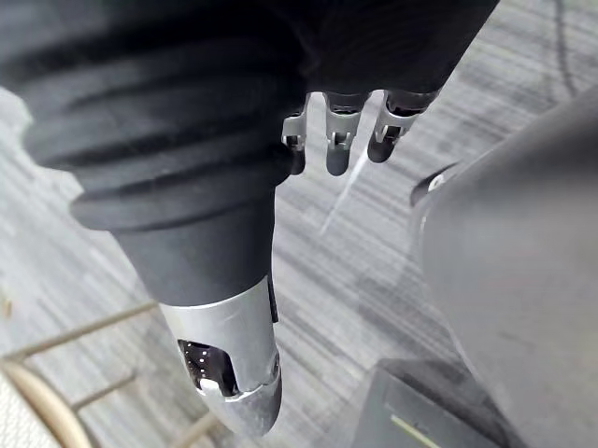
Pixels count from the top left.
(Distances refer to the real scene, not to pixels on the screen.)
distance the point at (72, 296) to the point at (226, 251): 55.4 inches.
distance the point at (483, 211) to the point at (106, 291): 48.1 inches.
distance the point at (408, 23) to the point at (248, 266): 2.7 inches.
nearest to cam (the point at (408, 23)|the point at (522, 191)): The point at (408, 23).
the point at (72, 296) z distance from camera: 44.8 inches.
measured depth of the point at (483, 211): 4.9 inches.
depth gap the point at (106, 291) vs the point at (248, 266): 38.4 inches.
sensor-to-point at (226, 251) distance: 2.5 inches.
